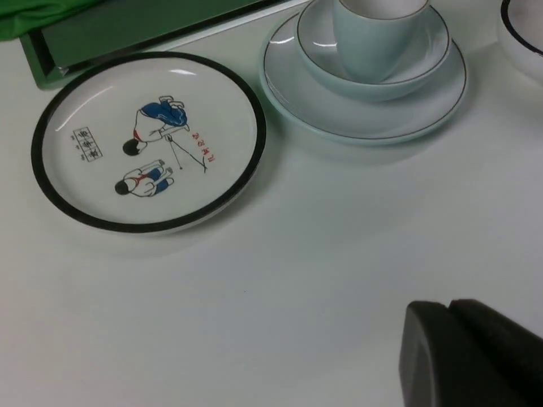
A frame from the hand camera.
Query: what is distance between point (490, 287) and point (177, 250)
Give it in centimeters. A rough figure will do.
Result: 22 centimeters
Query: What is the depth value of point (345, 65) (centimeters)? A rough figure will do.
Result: 44 centimeters
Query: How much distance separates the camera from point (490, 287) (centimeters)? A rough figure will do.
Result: 37 centimeters
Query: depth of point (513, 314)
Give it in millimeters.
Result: 356 millimeters
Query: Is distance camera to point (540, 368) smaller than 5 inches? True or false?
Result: true
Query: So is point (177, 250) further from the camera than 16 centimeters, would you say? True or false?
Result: true
